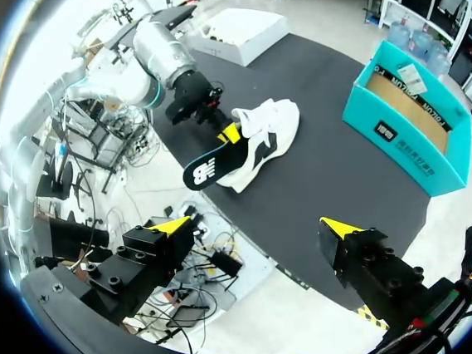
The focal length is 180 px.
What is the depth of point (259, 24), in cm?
55.7
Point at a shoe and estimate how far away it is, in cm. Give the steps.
Location: (269, 126)
Edges: (252, 180), (269, 99)
Span in pixels = √((269 - 252)² + (180 - 99)²) = 83 px
Real span ≈ 20.7 cm
Distance from the camera = focal length · real span / span in pixels = 180 · 20.7 / 83 = 44.9 cm
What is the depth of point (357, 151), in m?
0.425
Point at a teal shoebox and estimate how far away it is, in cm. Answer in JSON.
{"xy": [385, 103], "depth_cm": 28.9}
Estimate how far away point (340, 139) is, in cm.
44.7
